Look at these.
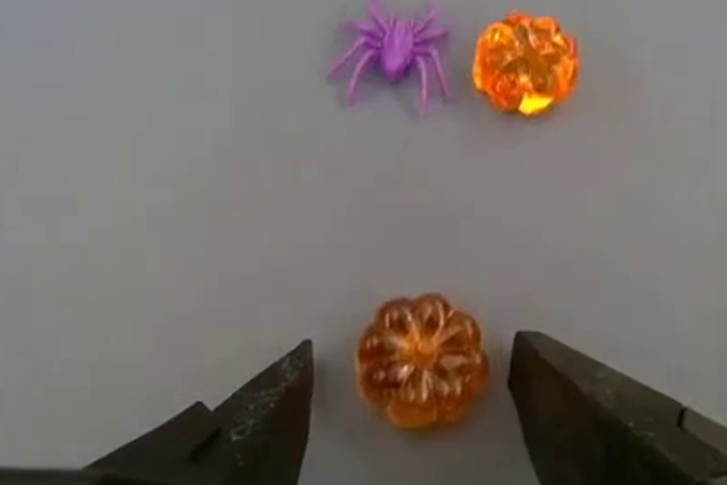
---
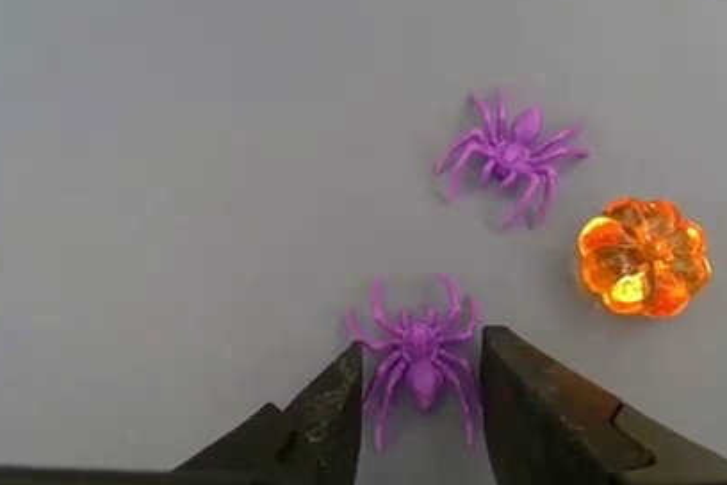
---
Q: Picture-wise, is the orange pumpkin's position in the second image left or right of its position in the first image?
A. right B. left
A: A
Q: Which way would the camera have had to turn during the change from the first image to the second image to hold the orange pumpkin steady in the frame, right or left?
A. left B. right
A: B
